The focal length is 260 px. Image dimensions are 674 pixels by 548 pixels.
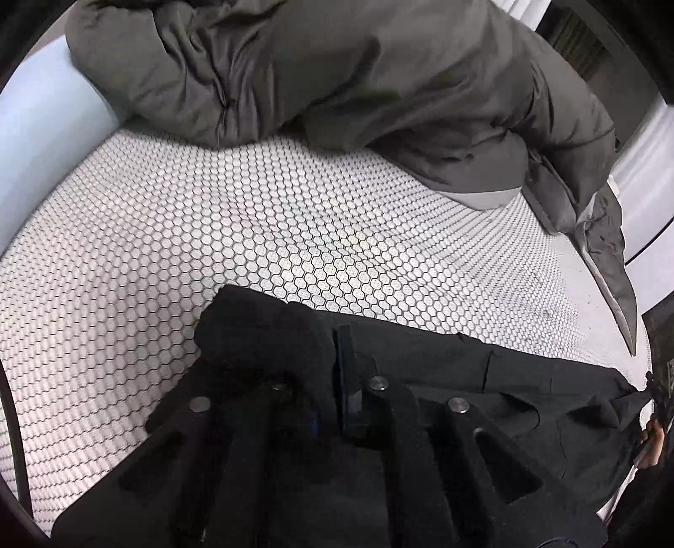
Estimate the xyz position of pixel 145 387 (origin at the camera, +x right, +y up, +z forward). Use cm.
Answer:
(-10.9, -7.1, 11.4)

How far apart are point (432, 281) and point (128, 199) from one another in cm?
28.5

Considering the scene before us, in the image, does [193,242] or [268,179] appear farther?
[268,179]

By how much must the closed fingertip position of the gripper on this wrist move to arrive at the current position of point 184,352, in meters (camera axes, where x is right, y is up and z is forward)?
(-0.087, -0.017, 0.004)

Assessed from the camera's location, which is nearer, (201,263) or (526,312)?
(201,263)

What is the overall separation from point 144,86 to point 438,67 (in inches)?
11.95

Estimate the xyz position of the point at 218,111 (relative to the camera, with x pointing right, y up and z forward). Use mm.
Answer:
(-117, 164, 222)

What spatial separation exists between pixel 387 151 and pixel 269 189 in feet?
0.519

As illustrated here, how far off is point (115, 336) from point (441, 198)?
352 millimetres

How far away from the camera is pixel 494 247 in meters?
0.281

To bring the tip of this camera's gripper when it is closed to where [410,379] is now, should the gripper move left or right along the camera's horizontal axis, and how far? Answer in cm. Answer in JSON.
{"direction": "right", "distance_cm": 5.5}

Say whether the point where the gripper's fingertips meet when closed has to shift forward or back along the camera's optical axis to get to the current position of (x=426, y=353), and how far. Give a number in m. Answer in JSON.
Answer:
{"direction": "forward", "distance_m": 0.039}

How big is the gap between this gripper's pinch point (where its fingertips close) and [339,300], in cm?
5.6

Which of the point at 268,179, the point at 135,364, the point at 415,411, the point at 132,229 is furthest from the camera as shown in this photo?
the point at 268,179

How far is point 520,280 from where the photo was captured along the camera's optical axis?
0.269m

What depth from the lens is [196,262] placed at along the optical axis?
6.60 inches

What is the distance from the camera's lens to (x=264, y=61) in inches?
7.57

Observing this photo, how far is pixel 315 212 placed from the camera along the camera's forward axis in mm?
225

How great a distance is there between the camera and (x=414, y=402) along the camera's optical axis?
0.068 m

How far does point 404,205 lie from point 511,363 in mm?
194

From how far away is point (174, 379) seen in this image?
123 mm

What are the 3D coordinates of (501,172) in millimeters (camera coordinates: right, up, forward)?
(255, 139, 305)

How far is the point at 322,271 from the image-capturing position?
19.4cm

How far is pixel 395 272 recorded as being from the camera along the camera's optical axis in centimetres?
21.4

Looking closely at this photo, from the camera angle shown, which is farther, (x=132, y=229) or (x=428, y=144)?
(x=428, y=144)

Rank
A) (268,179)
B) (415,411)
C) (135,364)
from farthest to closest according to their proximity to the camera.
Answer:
(268,179), (135,364), (415,411)

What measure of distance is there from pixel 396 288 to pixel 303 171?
144 mm
